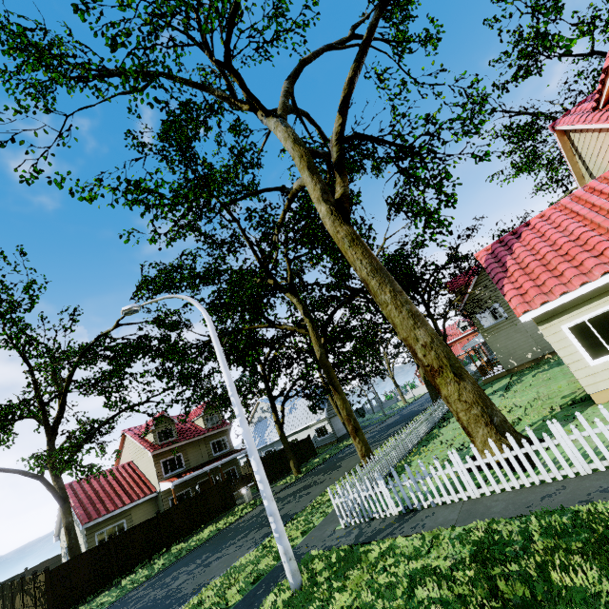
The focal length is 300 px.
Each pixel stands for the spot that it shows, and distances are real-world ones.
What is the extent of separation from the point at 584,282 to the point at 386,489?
8489mm

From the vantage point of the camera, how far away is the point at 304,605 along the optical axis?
6.43m

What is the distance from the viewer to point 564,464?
6.41 meters

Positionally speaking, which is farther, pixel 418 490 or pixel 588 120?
pixel 588 120

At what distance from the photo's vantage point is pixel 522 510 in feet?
19.7

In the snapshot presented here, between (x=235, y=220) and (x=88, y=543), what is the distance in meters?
24.5

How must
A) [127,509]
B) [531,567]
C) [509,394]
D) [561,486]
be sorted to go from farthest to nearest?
[127,509]
[509,394]
[561,486]
[531,567]

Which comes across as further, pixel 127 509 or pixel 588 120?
pixel 127 509

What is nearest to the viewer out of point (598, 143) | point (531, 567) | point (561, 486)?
point (531, 567)

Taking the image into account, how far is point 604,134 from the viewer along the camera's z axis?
33.9 ft

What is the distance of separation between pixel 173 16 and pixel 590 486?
2174 cm

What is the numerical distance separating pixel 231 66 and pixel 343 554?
19.1 metres

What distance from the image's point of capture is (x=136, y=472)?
26.7 m

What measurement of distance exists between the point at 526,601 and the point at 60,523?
3328 centimetres

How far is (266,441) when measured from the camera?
42.0m

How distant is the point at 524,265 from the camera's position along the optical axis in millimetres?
11375

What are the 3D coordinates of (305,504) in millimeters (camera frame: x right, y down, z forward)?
(69, 9749, 14820)

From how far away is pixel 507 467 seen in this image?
7.00 m

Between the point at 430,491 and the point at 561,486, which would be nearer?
the point at 561,486

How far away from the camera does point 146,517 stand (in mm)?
24125

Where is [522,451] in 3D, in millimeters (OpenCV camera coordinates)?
(4917, 3310, 6855)

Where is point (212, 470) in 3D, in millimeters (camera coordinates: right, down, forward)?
(-8693, 15720, 28828)

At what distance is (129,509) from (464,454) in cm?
2554
